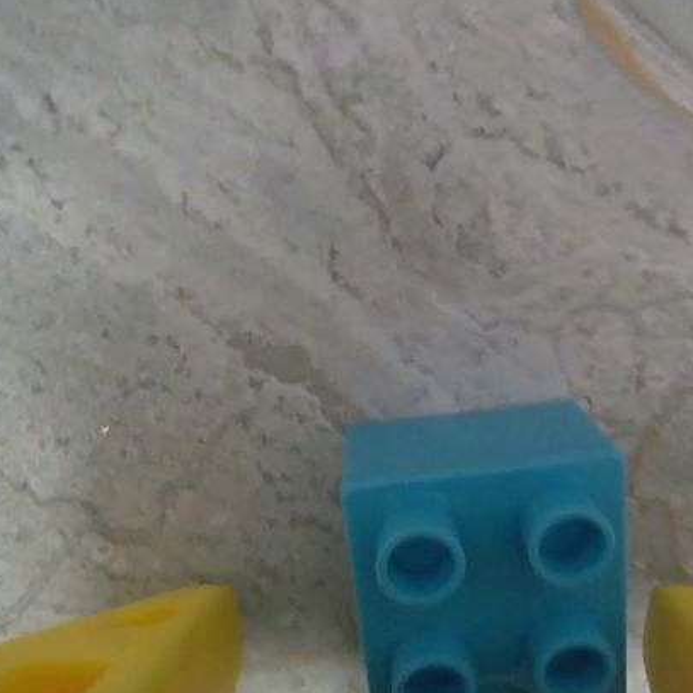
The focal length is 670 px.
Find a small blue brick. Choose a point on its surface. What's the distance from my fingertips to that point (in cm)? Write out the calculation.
Where the fingertips would meet: at (441, 623), depth: about 9.3 cm
Small blue brick: at (486, 515), depth: about 7.2 cm
Forward = object depth - fingertip depth = 7.2 - 9.3 = -2.1 cm
Right of the fingertips: about 0.5 cm
Down from the fingertips: about -2.0 cm
Distance = sqrt(forward^2 + right^2 + down^2) = sqrt((-2.1)^2 + 0.5^2 + (-2.0)^2) = 2.9 cm
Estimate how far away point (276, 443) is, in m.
0.09
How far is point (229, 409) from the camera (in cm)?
8.7
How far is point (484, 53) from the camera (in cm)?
7.8
